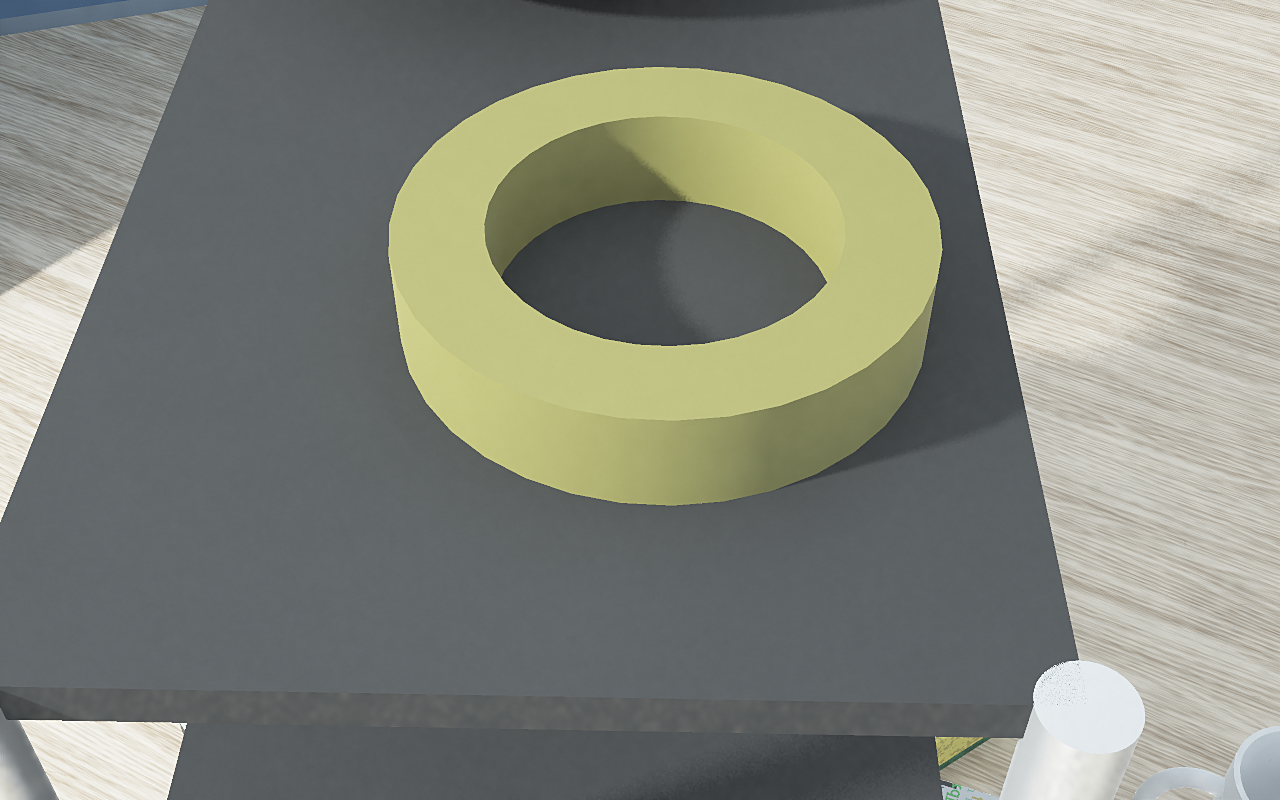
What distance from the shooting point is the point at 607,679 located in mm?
278

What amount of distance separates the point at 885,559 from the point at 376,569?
96mm

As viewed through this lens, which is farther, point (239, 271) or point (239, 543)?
point (239, 271)

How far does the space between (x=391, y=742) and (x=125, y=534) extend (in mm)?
142

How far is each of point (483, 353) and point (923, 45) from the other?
0.595 ft

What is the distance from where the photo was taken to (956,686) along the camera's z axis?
277 mm

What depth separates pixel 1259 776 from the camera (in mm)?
802

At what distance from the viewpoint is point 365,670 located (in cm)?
27.9

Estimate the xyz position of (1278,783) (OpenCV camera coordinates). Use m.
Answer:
(0.328, 0.197, 0.805)

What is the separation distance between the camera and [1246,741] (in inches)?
30.23

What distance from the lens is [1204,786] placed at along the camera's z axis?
2.525ft

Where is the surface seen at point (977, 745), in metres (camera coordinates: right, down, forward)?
(0.192, 0.196, 0.891)

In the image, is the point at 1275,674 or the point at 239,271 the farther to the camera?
the point at 1275,674

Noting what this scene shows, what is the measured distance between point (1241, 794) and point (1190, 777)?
2.9cm

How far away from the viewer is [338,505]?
30.6cm

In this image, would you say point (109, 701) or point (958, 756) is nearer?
point (109, 701)

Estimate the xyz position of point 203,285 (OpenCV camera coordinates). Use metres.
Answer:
(-0.098, -0.026, 0.352)

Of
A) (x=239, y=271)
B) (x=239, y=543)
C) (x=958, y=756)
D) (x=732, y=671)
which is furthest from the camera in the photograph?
(x=958, y=756)

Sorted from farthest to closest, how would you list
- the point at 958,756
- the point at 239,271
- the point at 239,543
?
the point at 958,756, the point at 239,271, the point at 239,543

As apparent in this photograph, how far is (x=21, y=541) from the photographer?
30.0 centimetres

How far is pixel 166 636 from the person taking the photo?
28.4 cm

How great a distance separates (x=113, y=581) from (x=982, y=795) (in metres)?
0.59

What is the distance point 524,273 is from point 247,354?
64mm
